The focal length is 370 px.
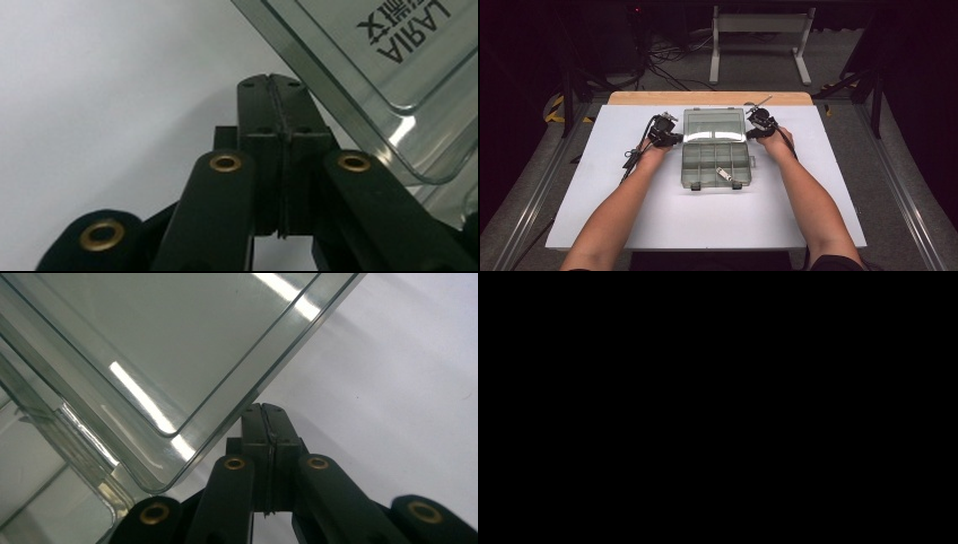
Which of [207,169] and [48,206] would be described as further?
[48,206]

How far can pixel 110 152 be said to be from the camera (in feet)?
0.366

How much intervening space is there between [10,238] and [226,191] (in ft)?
0.235

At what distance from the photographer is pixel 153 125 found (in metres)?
0.115

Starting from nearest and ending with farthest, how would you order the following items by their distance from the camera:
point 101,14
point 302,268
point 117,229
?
point 117,229, point 302,268, point 101,14

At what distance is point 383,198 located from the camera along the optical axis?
6.6cm

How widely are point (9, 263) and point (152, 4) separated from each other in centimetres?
9.2

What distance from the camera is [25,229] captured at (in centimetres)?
10.3

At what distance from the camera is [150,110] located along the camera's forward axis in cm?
11.7

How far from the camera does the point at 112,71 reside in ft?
0.394

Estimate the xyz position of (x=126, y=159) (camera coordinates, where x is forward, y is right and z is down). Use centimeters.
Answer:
(11.1, -3.4, 0.7)

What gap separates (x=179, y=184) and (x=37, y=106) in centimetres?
5.1

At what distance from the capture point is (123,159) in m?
0.111

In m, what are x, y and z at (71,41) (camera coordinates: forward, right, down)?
(0.123, -0.057, -0.032)

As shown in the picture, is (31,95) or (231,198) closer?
(231,198)

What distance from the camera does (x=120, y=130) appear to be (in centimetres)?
11.4

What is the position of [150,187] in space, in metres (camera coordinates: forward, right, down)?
(0.109, -0.026, 0.015)

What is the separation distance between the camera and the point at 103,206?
0.106 metres

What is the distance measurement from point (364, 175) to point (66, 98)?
9.3 centimetres

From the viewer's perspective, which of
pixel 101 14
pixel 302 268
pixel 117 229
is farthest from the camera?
pixel 101 14

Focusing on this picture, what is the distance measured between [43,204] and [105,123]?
1.14 inches
